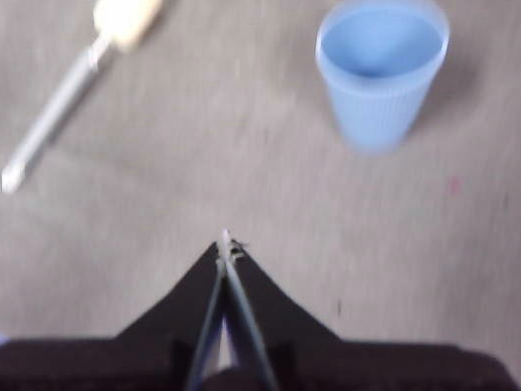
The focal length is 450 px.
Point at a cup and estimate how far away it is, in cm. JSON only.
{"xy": [382, 39], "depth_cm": 34.6}
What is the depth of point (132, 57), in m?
0.496
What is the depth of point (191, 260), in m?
0.374
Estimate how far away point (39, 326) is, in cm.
37.8
